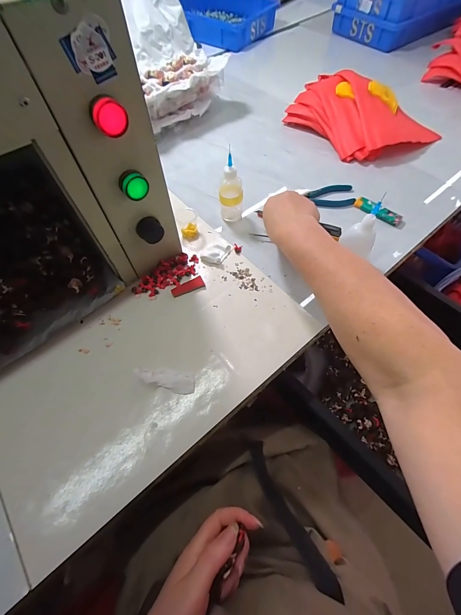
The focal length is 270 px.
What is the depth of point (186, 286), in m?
0.395
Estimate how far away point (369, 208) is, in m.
0.453
